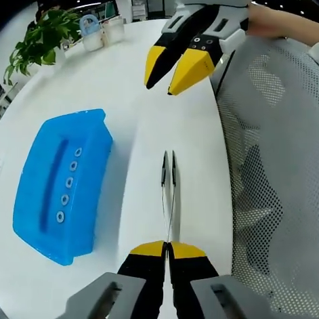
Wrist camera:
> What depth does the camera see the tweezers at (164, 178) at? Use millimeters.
roughly 159 mm
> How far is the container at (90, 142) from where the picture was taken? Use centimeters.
roughly 13.4 cm
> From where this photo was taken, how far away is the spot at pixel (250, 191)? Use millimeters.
roughly 157 mm
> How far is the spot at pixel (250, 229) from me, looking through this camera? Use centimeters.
roughly 13.2 cm
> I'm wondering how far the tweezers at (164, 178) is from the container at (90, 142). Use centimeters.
roughly 9.0 cm
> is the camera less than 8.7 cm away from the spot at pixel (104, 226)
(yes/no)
no
